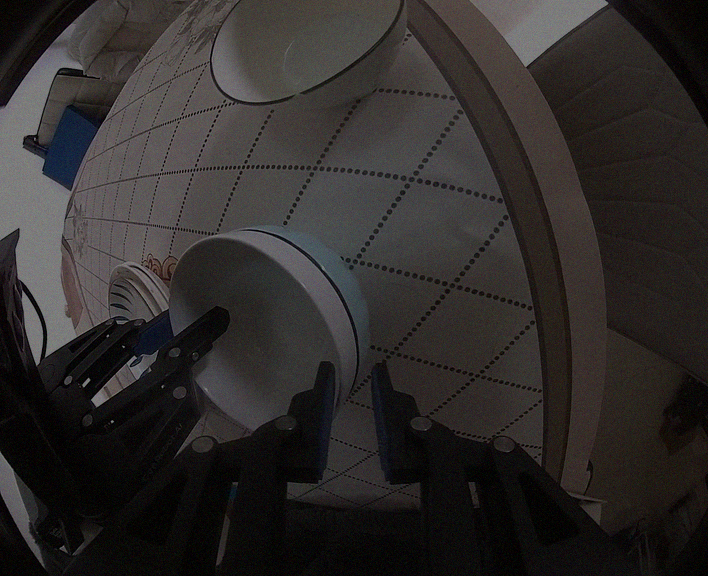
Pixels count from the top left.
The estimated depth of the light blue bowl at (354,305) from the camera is 117 millimetres.
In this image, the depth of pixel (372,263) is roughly 160 millimetres.
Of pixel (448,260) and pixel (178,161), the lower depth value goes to pixel (448,260).
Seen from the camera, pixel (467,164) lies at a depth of 123 millimetres.
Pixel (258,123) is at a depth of 152 millimetres.
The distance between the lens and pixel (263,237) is 102 millimetres.
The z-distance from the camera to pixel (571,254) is 116 millimetres.
